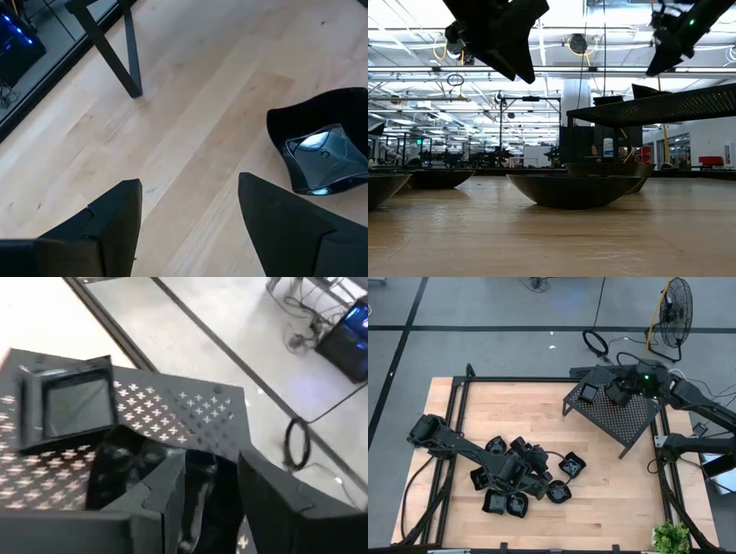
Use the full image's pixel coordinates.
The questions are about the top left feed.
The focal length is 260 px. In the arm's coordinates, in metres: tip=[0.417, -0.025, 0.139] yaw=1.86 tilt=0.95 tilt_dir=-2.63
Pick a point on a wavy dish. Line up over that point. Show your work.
Wavy dish: pixel (336, 151)
Going straight down, the gripper lands at: (223, 243)
Error right in the image ~ 0.114 m
Error up in the image ~ 0.074 m
Image right, in the arm's axes = (cos(yaw), sin(yaw)) = (cos(1.86), sin(1.86)) = (-0.285, 0.958)
Image up, in the arm's axes = (-sin(yaw), cos(yaw)) = (-0.958, -0.285)
Move = error right * image right + error up * image up = 0.114 * (-0.285, 0.958) + 0.074 * (-0.958, -0.285) = (-0.103, 0.088) m
New position = tip + move = (0.417, -0.025) + (-0.103, 0.088) = (0.314, 0.063) m
Length of the move = sqrt((-0.103)**2 + 0.088**2) = 0.135 m
Lined up before moving (within 0.02 m)? 0.135 >= 0.02, so no
